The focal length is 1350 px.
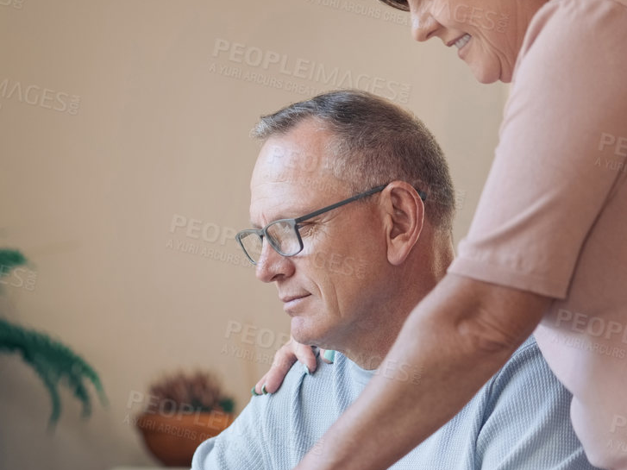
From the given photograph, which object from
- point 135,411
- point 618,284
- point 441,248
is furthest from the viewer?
point 135,411

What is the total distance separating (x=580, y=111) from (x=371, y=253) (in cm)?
56

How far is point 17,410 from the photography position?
3347 mm

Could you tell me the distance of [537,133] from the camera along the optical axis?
108 centimetres

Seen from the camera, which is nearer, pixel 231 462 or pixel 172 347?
pixel 231 462

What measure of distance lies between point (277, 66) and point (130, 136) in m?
0.43

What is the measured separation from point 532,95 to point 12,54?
100 inches

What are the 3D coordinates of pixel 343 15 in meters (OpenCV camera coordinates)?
(0.08, -0.59, 3.63)

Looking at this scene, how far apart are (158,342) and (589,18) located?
2491mm

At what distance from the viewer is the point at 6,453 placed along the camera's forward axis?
131 inches

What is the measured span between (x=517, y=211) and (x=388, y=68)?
2610mm

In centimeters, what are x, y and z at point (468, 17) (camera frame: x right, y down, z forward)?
(15, -21, 130)

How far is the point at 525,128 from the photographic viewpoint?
3.58 feet

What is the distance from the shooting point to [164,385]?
10.5 ft

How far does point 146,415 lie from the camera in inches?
124

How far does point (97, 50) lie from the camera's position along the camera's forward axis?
11.4 feet

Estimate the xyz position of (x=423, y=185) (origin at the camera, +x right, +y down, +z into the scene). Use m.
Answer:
(0.13, -0.06, 1.65)

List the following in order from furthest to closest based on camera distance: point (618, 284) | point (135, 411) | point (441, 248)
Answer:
1. point (135, 411)
2. point (441, 248)
3. point (618, 284)

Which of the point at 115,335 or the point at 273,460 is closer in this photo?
the point at 273,460

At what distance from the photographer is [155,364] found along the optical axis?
345 cm

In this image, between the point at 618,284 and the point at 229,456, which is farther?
the point at 229,456

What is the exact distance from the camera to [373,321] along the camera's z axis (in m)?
1.61

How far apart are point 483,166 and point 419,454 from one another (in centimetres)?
223
